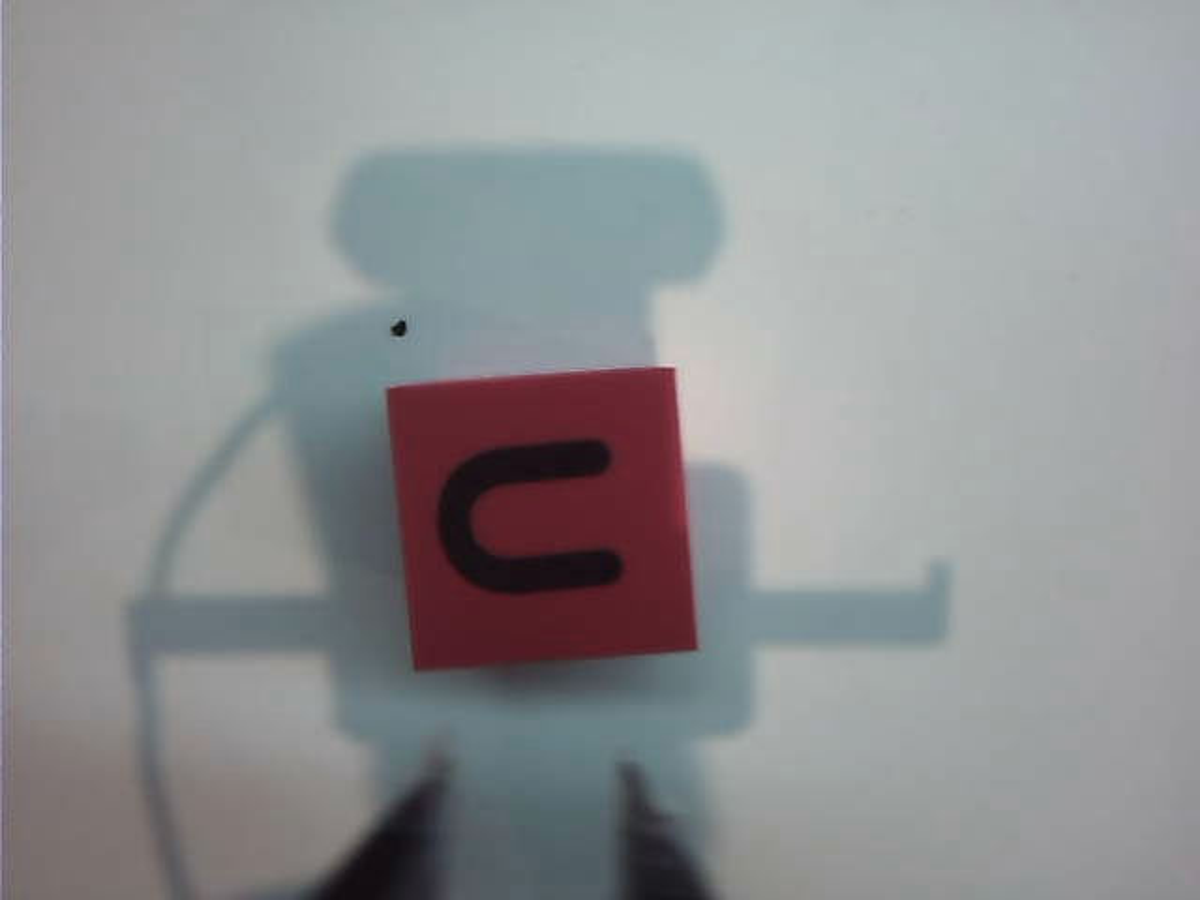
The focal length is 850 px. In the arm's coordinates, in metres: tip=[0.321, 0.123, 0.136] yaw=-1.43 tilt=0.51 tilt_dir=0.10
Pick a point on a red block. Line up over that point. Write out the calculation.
Red block: at (539, 482)
Spot straight below the gripper: (557, 646)
Gap right in the picture ≈ -0.003 m
Gap up in the picture ≈ 0.029 m
Picture right, in the arm's axes = (cos(yaw), sin(yaw)) = (cos(-1.43), sin(-1.43)) = (0.140, -0.990)
Picture up, in the arm's axes = (-sin(yaw), cos(yaw)) = (0.990, 0.140)
Move = gap right × picture right + gap up × picture up = -0.003 × (0.140, -0.990) + 0.029 × (0.990, 0.140) = (0.028, 0.007) m
Target = tip + move = (0.321, 0.123) + (0.028, 0.007) = (0.349, 0.130) m
Length of the move = √(0.028² + 0.007²) = 0.029 m
Lined up already (within 0.02 m)? 0.029 ≥ 0.02, so no
